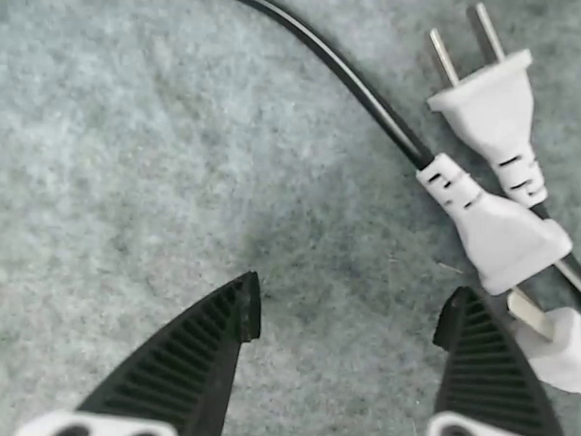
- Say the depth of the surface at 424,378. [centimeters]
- 14.0 cm
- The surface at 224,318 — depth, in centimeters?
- 10.4 cm
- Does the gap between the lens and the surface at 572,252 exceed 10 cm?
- yes
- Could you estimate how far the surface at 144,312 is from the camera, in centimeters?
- 13.1 cm
